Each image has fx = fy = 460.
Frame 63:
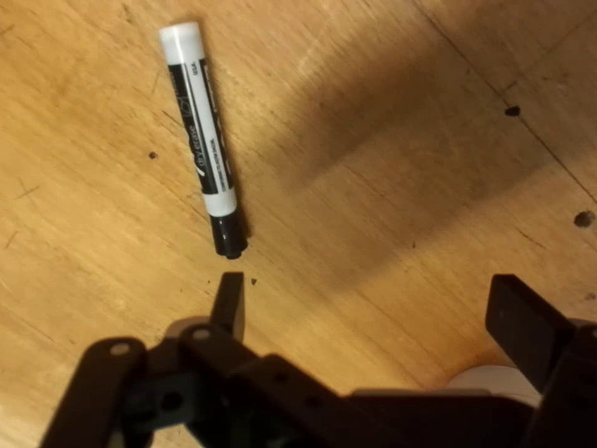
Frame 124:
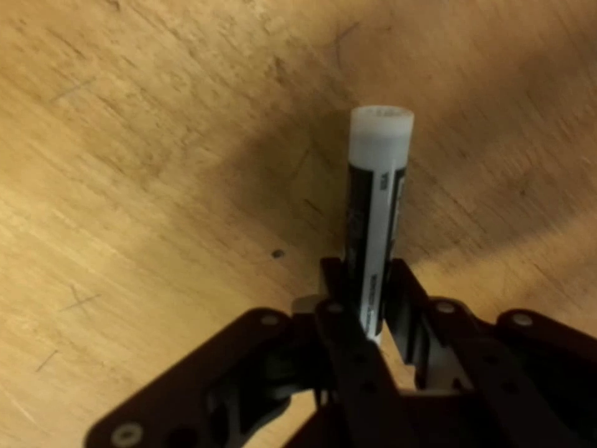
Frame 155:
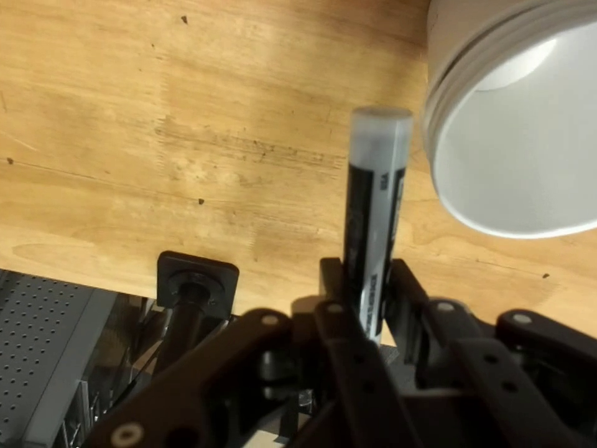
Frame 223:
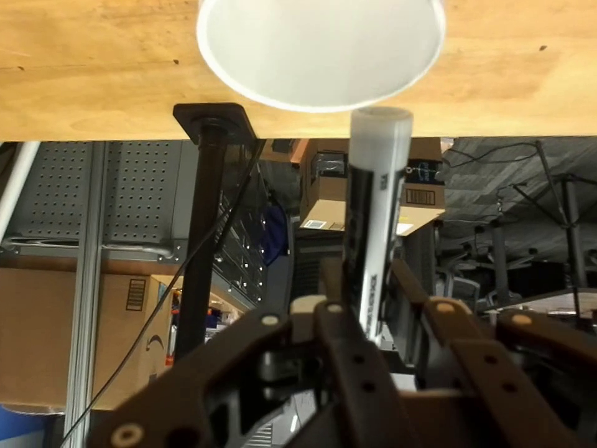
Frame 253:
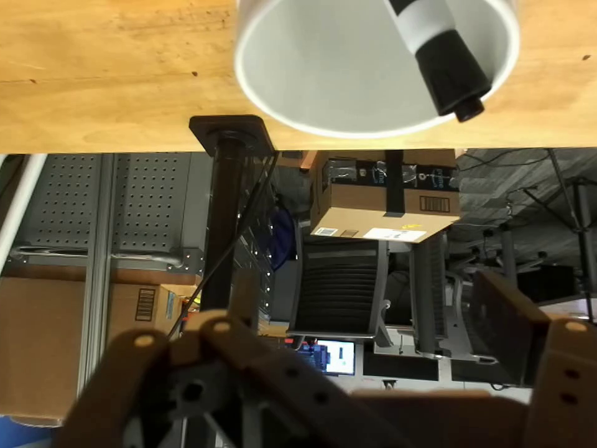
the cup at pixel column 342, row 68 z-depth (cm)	18.8
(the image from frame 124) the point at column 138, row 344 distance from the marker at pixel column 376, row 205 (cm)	12.5
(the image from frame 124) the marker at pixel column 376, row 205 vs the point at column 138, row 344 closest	marker at pixel column 376, row 205
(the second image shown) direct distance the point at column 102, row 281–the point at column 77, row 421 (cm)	8.7
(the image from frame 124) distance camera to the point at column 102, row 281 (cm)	18.1
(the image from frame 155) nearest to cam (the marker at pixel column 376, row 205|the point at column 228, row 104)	marker at pixel column 376, row 205
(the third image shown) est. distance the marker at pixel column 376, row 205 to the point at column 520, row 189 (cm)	9.4
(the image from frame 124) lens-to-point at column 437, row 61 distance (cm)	14.9
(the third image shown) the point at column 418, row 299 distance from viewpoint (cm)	13.7
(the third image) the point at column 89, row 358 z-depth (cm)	102.6
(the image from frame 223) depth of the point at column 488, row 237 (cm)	405.8
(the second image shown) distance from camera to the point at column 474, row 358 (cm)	9.9
